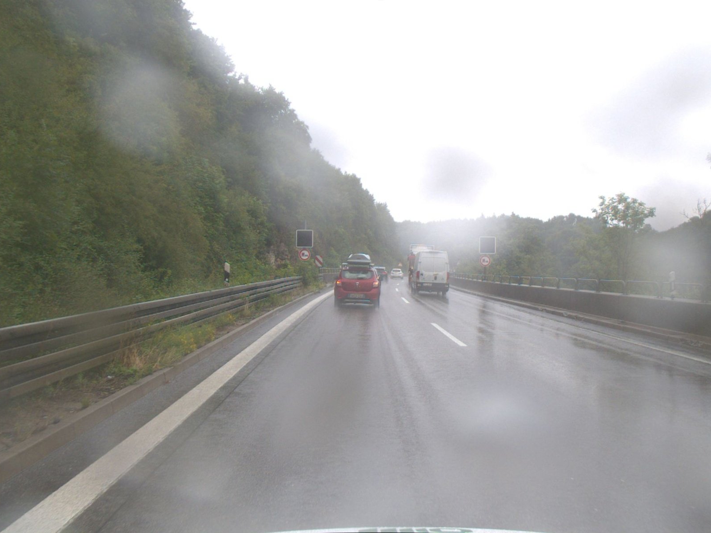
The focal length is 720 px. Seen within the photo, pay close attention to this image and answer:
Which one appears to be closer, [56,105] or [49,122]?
[49,122]

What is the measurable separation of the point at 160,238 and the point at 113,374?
1212cm

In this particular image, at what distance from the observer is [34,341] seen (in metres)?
7.23

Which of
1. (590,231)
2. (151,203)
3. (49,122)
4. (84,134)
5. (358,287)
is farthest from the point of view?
(590,231)

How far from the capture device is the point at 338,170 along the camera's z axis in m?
46.5

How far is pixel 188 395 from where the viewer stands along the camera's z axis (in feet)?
27.9

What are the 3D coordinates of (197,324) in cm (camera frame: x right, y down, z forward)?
(-294, 102, 1342)

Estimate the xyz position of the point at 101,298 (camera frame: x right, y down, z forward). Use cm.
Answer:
(-468, 55, 1342)

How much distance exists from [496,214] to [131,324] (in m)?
40.4

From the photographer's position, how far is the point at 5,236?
9.89 meters

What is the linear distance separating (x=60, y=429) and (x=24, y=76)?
889 cm

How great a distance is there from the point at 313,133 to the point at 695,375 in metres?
32.7

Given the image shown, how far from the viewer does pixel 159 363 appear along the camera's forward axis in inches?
386

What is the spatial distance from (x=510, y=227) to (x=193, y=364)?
3901cm

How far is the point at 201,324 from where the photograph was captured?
539 inches

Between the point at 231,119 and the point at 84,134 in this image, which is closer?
the point at 84,134

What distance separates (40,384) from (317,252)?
39.6m

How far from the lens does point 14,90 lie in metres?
13.3

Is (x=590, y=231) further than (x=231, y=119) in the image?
No

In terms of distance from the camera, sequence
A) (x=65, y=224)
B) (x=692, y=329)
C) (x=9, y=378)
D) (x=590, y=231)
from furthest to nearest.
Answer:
(x=590, y=231) → (x=692, y=329) → (x=65, y=224) → (x=9, y=378)

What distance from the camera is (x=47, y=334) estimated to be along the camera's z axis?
7428 millimetres

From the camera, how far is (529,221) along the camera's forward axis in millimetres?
47075

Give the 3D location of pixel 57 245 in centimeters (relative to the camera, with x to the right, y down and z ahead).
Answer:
(-473, -32, 1158)
